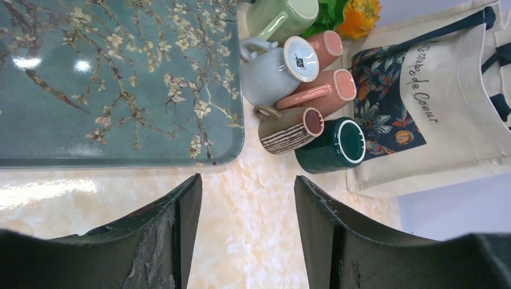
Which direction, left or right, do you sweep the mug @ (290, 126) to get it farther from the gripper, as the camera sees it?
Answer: Right
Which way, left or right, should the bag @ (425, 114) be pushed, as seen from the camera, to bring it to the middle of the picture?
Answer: Left
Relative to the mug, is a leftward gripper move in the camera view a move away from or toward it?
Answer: Away from
